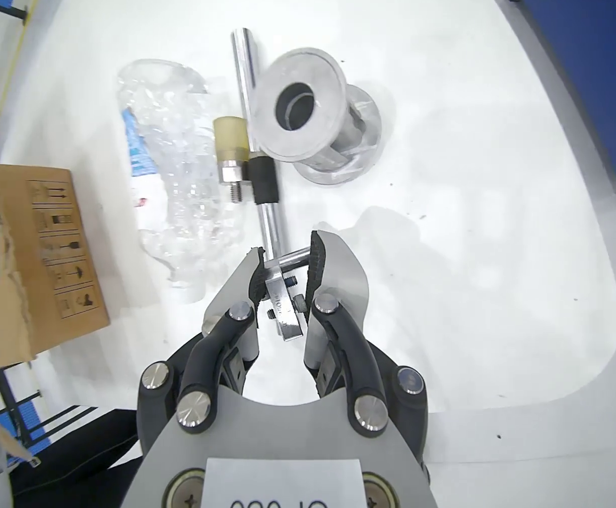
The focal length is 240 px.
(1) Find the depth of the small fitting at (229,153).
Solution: 16.8 cm
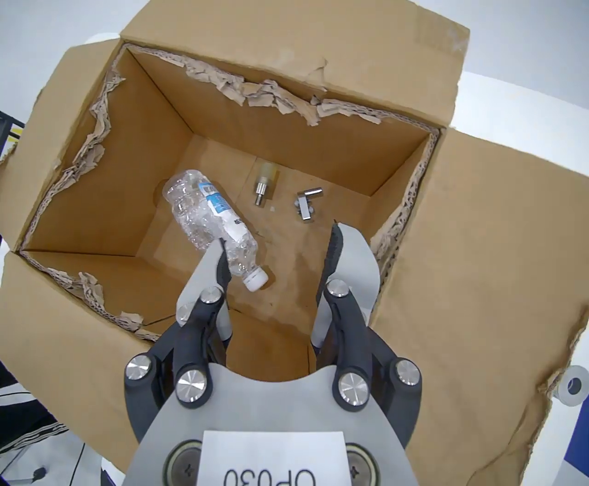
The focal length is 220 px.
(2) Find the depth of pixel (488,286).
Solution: 15.7 cm
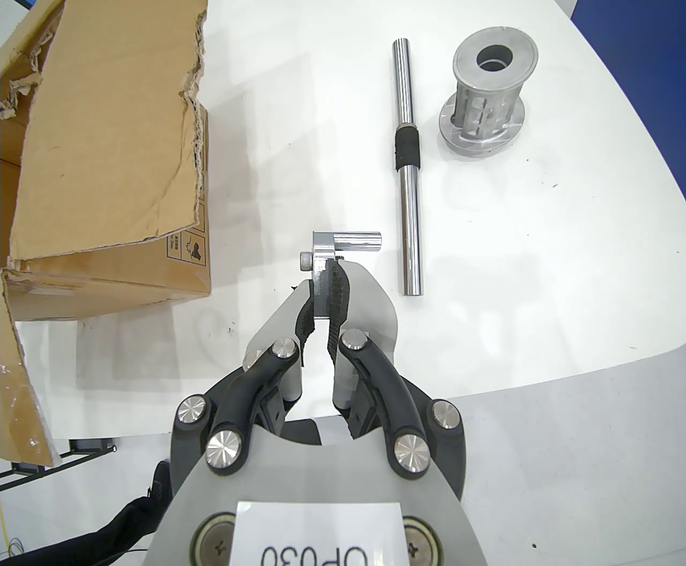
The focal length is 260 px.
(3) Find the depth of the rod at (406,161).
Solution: 19.7 cm
